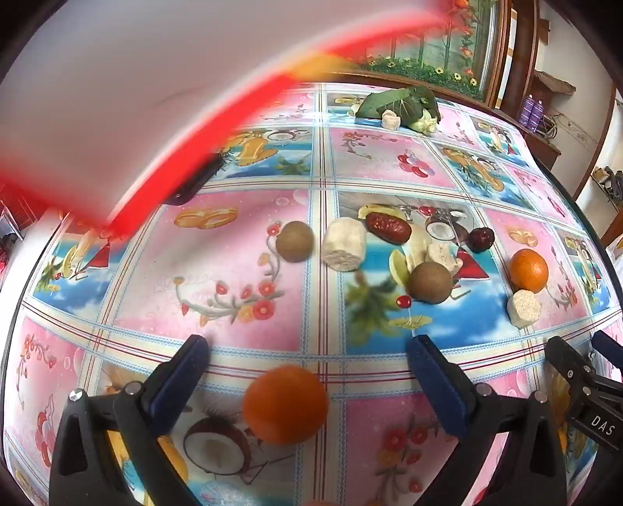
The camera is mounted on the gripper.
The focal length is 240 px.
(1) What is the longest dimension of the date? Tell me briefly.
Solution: Along its longest axis, the date measures 3.2 cm.
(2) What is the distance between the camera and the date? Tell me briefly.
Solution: The z-distance from the camera to the date is 14.9 cm.
